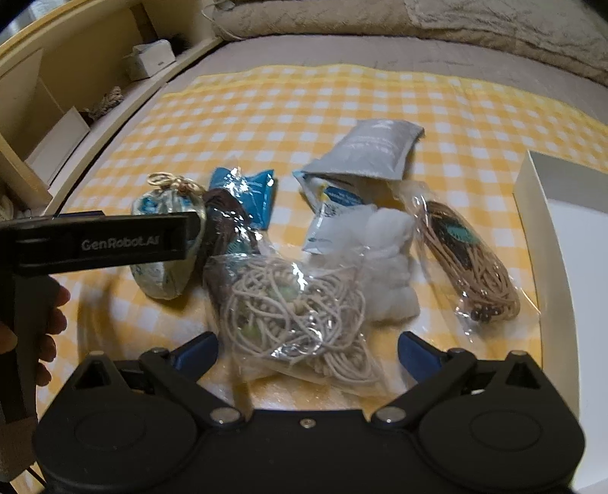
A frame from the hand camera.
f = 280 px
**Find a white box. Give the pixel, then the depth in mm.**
(547, 228), 143 mm

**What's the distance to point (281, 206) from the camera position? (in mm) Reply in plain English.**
Roughly 251 mm.

